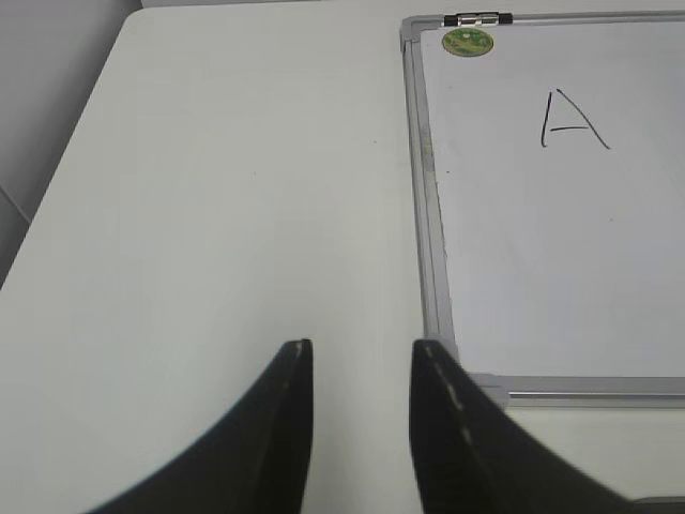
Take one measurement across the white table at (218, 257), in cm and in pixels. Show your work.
True span ≈ 32.7 cm
Edges: (17, 257), (415, 257)
Span in the image = 415 − 17 = 398 px
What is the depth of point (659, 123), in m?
0.51
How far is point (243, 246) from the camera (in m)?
0.44
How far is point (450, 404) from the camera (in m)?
0.09
